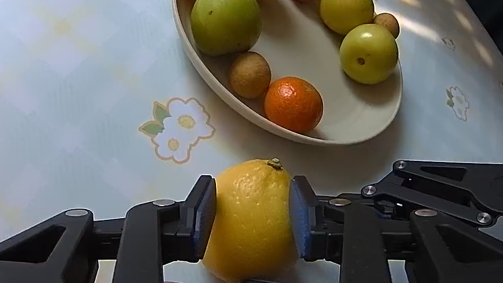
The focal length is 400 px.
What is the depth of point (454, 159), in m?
0.334
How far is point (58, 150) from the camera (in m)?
0.190
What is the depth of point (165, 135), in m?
0.225
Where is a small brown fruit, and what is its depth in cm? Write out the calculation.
Location: (248, 78)
Edge pixels: (249, 51), (249, 98)
Apparent size = 98 - 51 = 47 px
Physical size: about 2.9 cm
Distance = focal length * physical size / apparent size = 400 * 2.9 / 47 = 24.7 cm
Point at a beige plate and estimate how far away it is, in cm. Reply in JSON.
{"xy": [295, 42], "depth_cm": 31.2}
